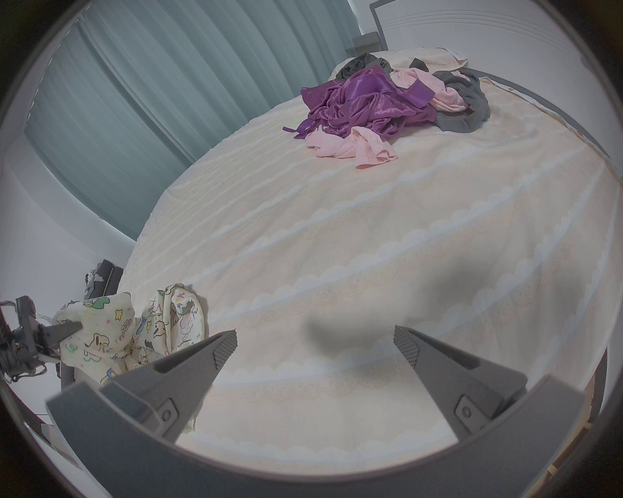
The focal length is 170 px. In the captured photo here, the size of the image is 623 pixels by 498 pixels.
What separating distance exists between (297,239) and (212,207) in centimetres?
28.9

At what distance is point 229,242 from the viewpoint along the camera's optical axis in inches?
10.13

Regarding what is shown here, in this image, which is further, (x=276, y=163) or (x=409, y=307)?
(x=276, y=163)

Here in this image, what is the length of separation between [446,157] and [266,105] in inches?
55.63

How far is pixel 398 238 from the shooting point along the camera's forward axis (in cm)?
15.0

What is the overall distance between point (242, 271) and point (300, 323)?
0.359 feet

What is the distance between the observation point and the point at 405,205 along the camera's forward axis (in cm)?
16.4

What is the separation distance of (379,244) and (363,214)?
0.138ft

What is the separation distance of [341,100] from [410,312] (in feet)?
1.17

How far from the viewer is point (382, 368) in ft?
0.34

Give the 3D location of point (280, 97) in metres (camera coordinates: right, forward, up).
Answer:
(-0.234, 0.997, 1.167)

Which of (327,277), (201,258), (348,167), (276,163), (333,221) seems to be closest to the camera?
(327,277)

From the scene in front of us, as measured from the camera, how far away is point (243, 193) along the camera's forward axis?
0.33 meters

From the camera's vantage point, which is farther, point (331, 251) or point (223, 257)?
point (223, 257)

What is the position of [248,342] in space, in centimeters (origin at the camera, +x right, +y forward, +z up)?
(-6.7, 16.0, -9.8)

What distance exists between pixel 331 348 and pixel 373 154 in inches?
9.45

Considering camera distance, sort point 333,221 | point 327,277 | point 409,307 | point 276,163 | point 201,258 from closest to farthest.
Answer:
point 409,307 < point 327,277 < point 333,221 < point 201,258 < point 276,163

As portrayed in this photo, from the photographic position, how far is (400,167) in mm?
193

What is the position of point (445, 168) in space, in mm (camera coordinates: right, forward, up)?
(168, 162, 101)

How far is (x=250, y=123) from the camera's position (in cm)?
83.2

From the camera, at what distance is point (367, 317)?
129 mm

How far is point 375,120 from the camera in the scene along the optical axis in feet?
0.67

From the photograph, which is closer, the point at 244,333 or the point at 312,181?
the point at 244,333
